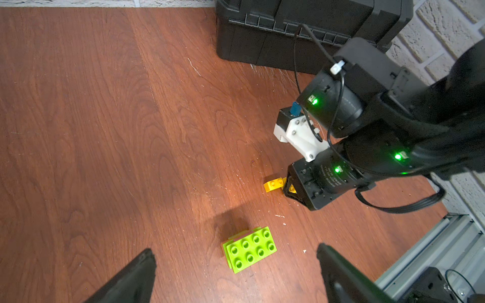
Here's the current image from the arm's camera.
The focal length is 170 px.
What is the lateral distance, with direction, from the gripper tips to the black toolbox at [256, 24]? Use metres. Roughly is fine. 0.04 metres right, roughly.
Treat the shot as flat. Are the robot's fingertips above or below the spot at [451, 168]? In the shot, the robot's fingertips are below the spot at [451, 168].
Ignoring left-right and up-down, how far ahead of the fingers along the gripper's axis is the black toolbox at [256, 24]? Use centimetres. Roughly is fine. About 34 centimetres.
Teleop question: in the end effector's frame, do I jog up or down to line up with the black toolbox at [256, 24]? The gripper should go up.
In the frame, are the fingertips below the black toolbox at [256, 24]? Yes.
